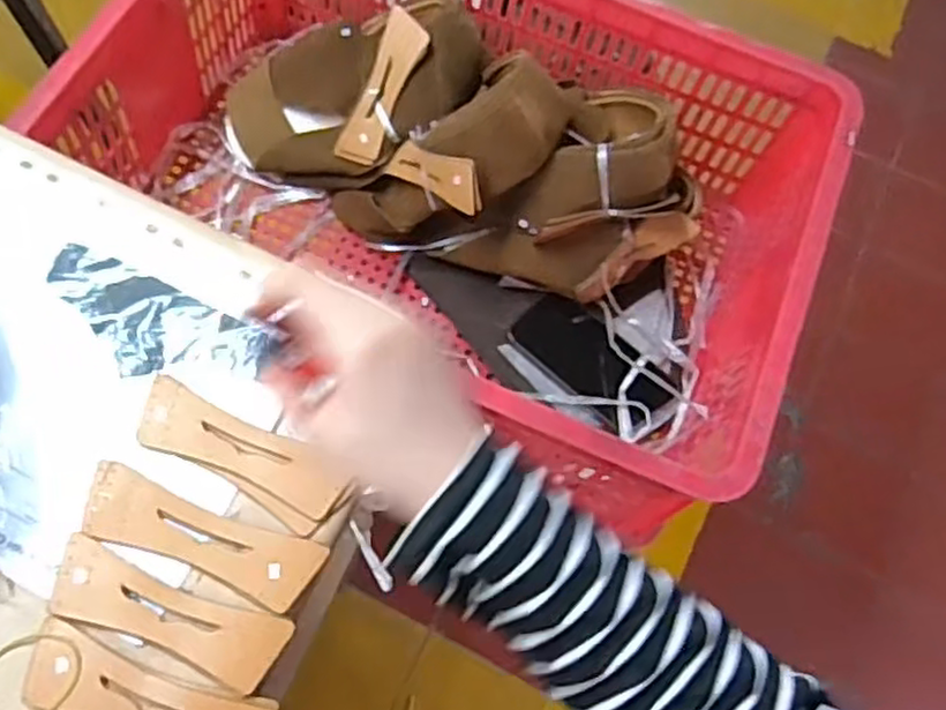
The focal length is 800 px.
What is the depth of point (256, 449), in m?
0.452
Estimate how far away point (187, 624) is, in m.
0.423
